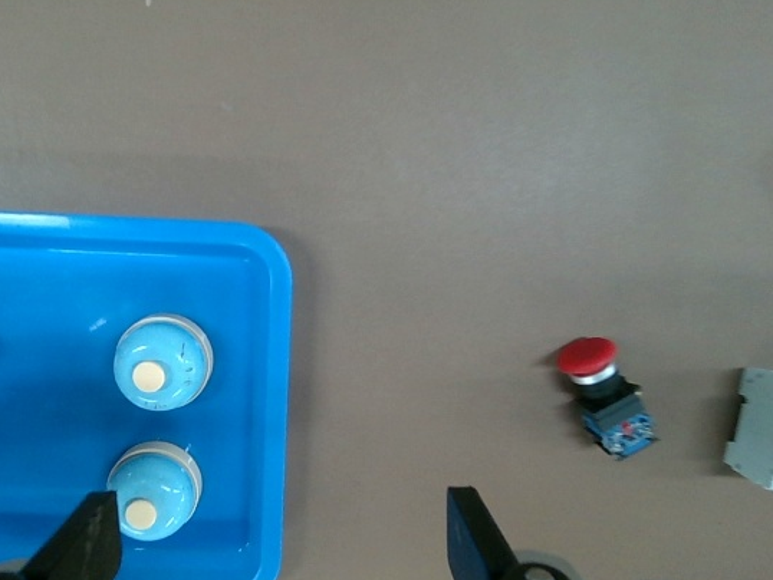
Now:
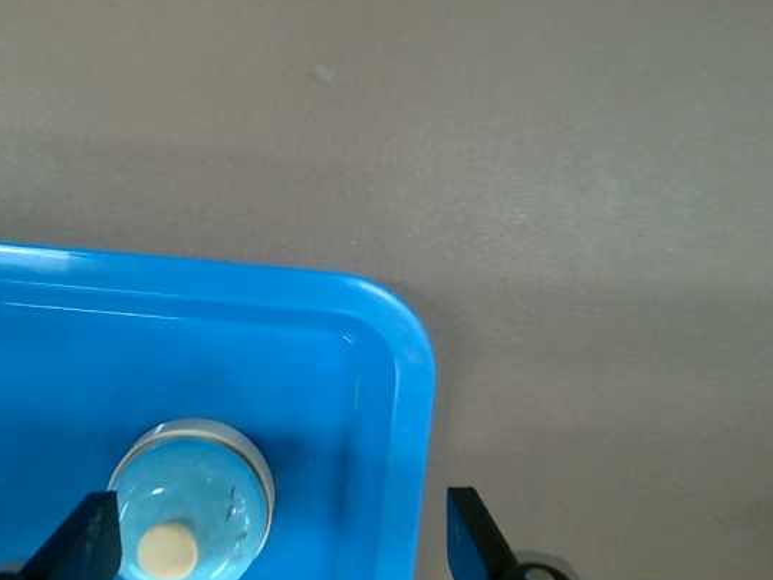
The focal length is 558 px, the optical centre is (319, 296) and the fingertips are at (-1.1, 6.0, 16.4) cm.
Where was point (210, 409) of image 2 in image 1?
[171, 307]
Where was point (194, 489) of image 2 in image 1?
[163, 345]
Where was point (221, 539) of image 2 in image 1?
[178, 370]
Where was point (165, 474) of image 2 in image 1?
[147, 339]
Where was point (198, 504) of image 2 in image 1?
[164, 352]
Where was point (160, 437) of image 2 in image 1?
[144, 322]
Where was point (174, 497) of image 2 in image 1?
[152, 349]
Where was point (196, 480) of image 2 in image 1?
[164, 341]
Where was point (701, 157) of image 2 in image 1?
[456, 145]
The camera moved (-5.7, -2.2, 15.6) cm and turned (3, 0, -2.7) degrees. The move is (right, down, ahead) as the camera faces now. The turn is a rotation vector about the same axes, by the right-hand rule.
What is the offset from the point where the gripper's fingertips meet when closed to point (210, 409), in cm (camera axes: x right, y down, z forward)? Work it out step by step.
Match in image 1: (171, 307)
Lens distortion: small
Corrected for the turn = (171, 307) rotated by (-3, 0, 2.7) degrees = (170, 329)
Disparity in y = 329 - 409 = -80 px
Pixels from centre = 329 - 296 = 33 px
Depth = (focal length * move down - pixels from centre * move ahead) / disparity = (558 * (-2.2) - 33 * 15.6) / (-80) = (-1227.6 - 514.8) / (-80) = -1742.4 / (-80) = 21.8 cm
Right of the camera = (x - centre x) * depth / focal length = (210 - 319) * 21.8 / 558 = -4.3 cm
Down from the camera = (y - centre y) * depth / focal length = (409 - 296) * 21.8 / 558 = 4.4 cm
Offset = (right, down, depth) - fingertips = (-4.3, 4.4, 21.8) - (-1.1, 6.0, 16.4) = (-3.2, -1.6, 5.4) cm
Would closing now pinch that exact spot? no
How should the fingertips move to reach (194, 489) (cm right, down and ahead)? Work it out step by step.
Match in image 1: (163, 345)
Lens distortion: small
Corrected for the turn = (163, 345) rotated by (-3, 0, 2.7) degrees = (159, 367)
Disparity in y = 367 - 489 = -122 px
Pixels from centre = 367 - 296 = 71 px
Depth = (focal length * move down - pixels from centre * move ahead) / disparity = (558 * (-2.2) - 71 * 15.6) / (-122) = (-1227.6 - 1107.6) / (-122) = -2335.2 / (-122) = 19.1 cm
Right of the camera = (x - centre x) * depth / focal length = (194 - 319) * 19.1 / 558 = -4.3 cm
Down from the camera = (y - centre y) * depth / focal length = (489 - 296) * 19.1 / 558 = 6.6 cm
Offset = (right, down, depth) - fingertips = (-4.3, 6.6, 19.1) - (-1.1, 6.0, 16.4) = (-3.2, 0.6, 2.7) cm
Would closing now pinch that exact spot? no
